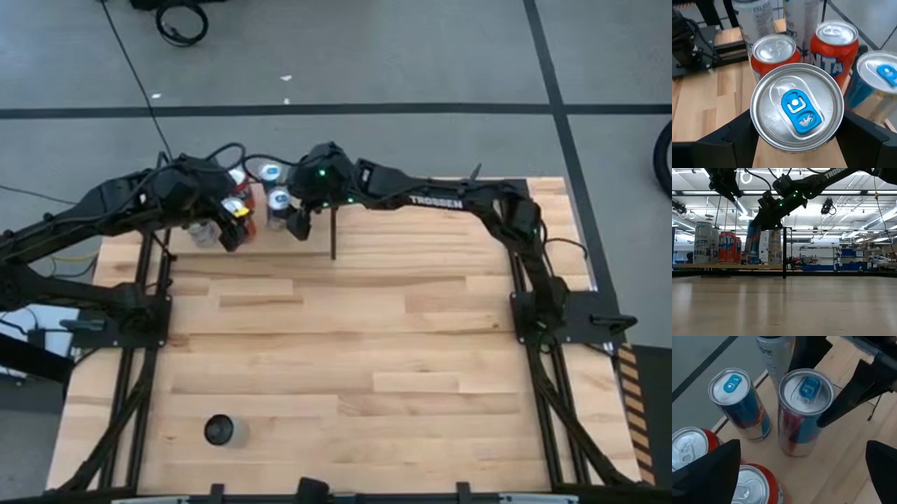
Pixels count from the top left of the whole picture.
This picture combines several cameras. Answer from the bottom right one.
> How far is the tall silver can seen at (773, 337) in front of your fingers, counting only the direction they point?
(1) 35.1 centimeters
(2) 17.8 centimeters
2
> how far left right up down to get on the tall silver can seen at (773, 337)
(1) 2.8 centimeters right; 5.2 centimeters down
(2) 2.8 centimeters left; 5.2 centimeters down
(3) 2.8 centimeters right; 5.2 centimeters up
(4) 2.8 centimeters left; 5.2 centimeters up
4
